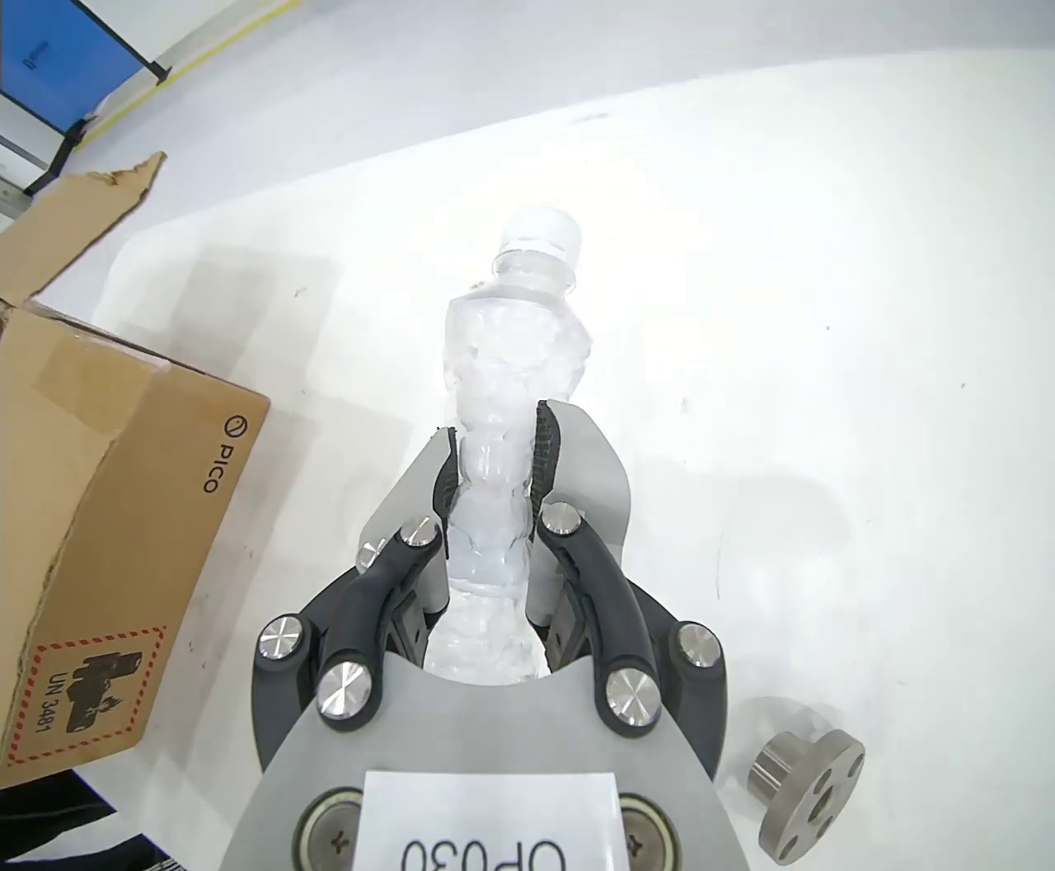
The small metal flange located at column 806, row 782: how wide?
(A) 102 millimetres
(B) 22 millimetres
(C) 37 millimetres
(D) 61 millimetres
(C)
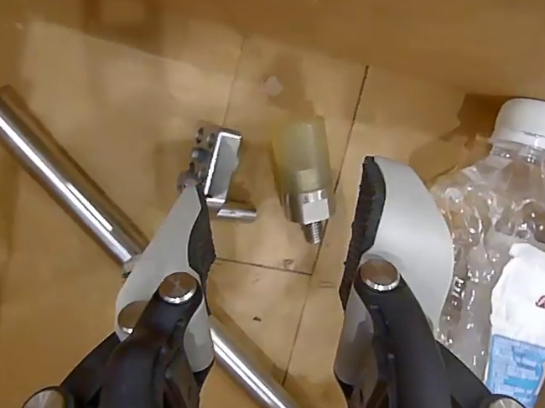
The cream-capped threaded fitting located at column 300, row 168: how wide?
25 millimetres.
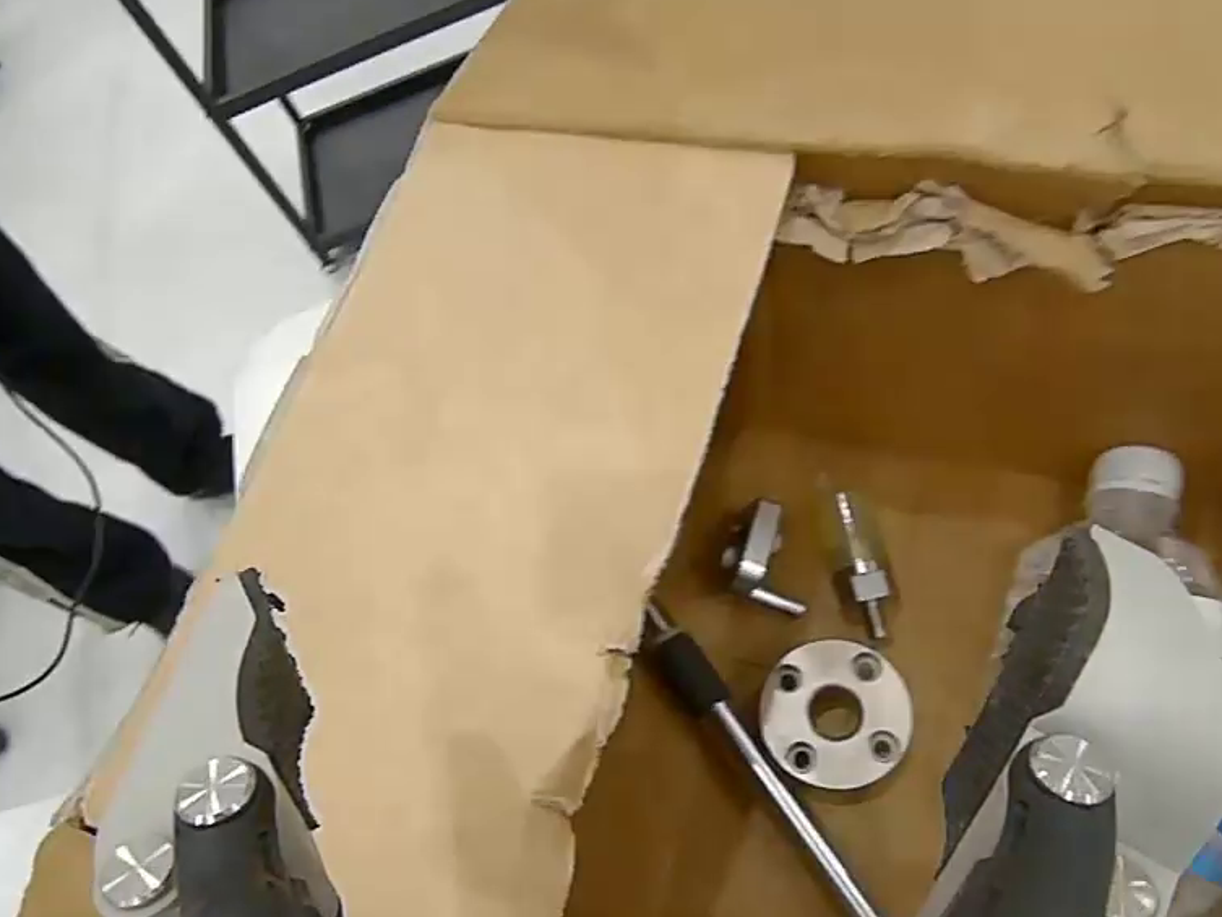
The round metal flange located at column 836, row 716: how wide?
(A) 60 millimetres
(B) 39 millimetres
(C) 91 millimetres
(A)
